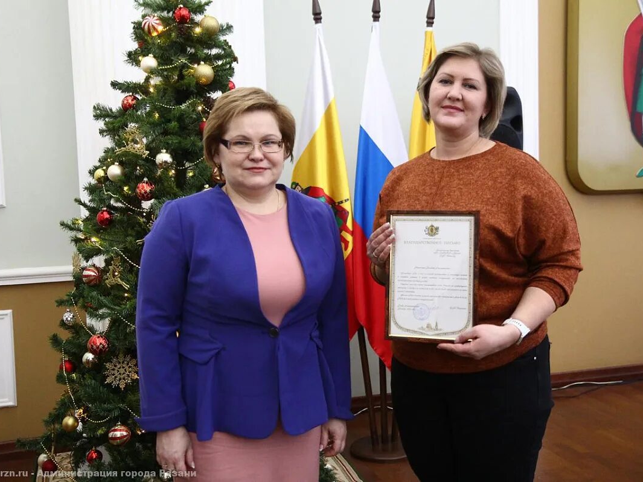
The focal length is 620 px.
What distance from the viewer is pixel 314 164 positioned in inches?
114

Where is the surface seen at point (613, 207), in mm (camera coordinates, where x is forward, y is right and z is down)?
(3911, 1866, -216)

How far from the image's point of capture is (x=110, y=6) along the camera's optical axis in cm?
288

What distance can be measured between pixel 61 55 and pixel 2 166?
592 millimetres

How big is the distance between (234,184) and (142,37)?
3.95 ft

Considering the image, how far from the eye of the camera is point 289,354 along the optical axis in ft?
4.52

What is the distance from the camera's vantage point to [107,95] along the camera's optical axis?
2.89m

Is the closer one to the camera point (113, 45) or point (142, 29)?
point (142, 29)

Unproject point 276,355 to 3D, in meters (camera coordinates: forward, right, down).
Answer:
(1.36, -0.10, 0.25)

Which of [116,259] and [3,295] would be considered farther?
[3,295]

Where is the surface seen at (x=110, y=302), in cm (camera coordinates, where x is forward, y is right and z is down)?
(210, -71, 21)

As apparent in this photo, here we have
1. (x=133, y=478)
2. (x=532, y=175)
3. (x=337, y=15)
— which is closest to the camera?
(x=532, y=175)

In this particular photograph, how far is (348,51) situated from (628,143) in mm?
1879

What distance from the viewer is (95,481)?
2121 mm

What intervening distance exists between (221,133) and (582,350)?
332cm

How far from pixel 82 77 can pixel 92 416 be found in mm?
1586

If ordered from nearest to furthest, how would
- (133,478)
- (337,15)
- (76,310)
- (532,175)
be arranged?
(532,175), (133,478), (76,310), (337,15)

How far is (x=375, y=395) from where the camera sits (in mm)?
3551

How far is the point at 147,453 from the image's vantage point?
7.17 feet

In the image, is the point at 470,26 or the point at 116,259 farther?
the point at 470,26

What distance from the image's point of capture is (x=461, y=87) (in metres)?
1.40

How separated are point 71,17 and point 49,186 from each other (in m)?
0.79

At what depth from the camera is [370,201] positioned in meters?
2.90
